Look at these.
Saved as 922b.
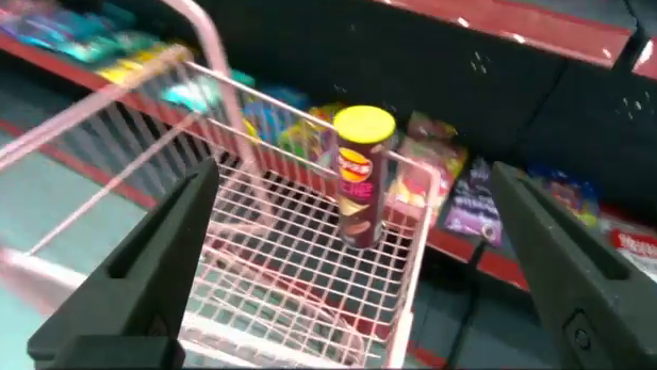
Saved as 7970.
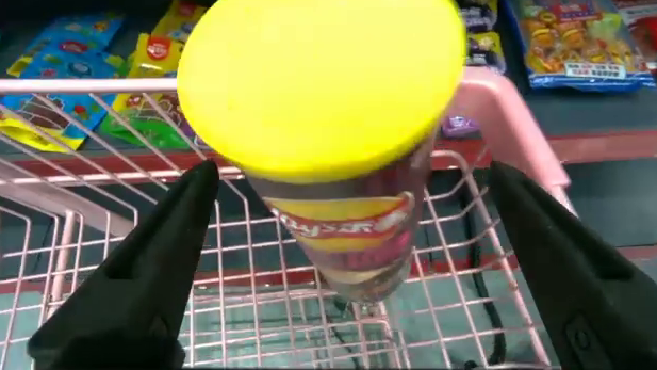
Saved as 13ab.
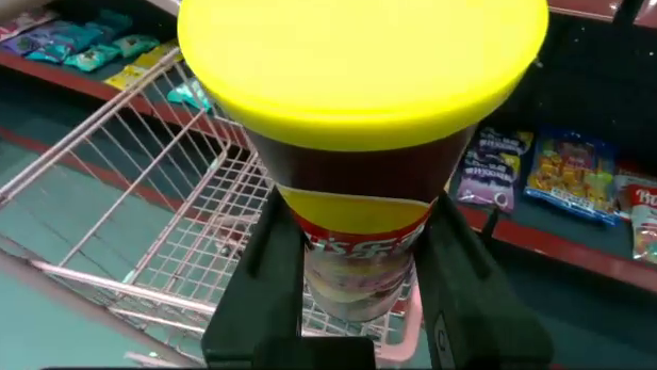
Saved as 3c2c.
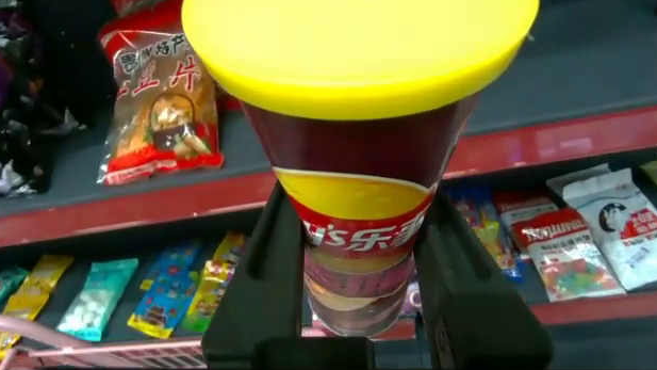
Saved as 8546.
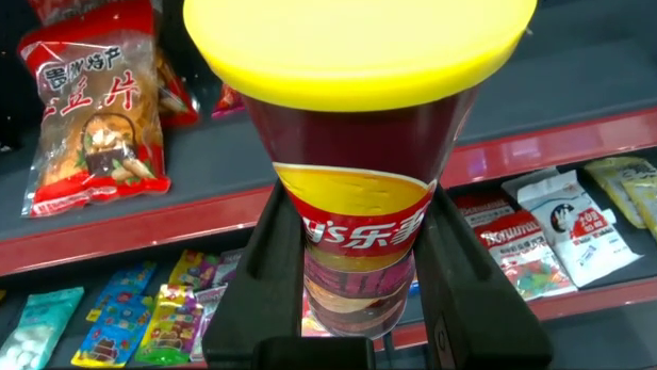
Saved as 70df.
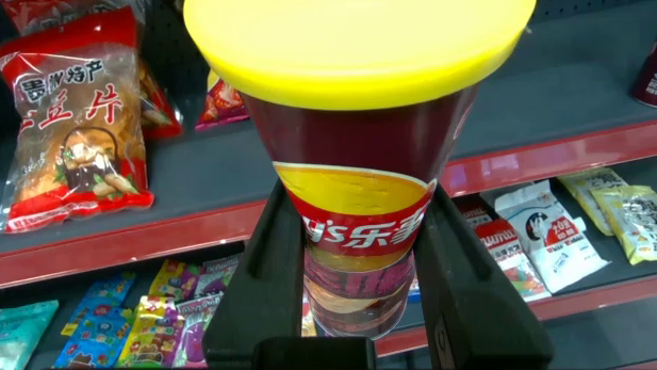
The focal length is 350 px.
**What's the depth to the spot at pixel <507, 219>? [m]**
0.74 m.

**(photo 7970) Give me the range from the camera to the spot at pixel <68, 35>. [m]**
0.50 m.

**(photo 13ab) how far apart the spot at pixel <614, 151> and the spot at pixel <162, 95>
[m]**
1.07 m.

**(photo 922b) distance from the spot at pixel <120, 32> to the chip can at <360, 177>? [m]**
1.06 m.

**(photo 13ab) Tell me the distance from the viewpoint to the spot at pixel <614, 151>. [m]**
0.75 m.

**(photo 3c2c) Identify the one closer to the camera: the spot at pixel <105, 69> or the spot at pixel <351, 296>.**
The spot at pixel <351, 296>.

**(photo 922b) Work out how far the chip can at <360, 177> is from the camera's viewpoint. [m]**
0.43 m.

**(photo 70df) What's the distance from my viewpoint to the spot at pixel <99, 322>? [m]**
0.74 m.

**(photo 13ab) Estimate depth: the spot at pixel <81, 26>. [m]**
1.08 m.

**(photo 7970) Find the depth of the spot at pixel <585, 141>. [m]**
0.43 m.

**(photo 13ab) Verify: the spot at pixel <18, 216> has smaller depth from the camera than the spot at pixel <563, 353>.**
No.

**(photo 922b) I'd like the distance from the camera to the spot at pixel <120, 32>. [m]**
1.08 m.

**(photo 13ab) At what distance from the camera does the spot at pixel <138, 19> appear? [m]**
1.07 m.

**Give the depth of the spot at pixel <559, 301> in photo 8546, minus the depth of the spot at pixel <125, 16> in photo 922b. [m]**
-0.48 m.

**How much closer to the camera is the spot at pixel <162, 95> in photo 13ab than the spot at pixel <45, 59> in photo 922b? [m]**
0.16 m.

